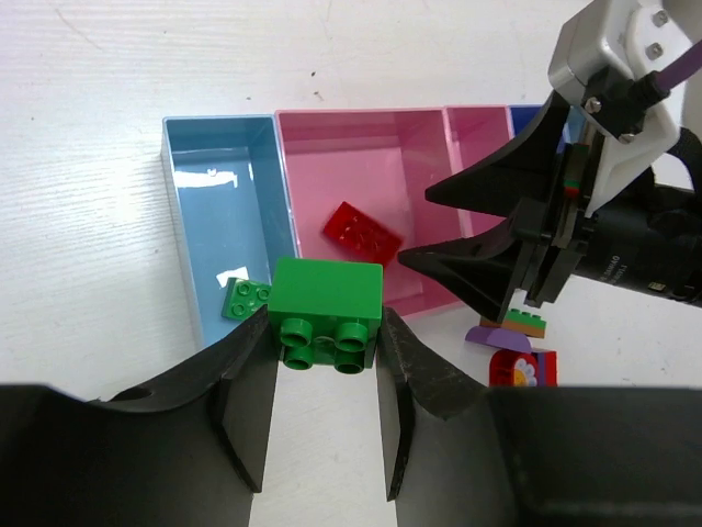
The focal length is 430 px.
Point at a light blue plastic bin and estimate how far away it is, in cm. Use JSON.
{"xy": [223, 165], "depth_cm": 35.1}
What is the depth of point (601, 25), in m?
0.15
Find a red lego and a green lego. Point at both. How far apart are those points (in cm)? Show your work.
Red lego: pixel (349, 227), depth: about 37.6 cm
Green lego: pixel (325, 306), depth: about 11.9 cm
Offset in the image plane: about 4.7 cm
Depth offset = 37.6 - 11.9 = 25.7 cm
Straight-line distance = sqrt(offset in the image plane^2 + depth offset^2) = sqrt(4.7^2 + 25.7^2) = 26.1 cm
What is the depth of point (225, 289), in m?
0.35
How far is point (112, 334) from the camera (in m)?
0.32
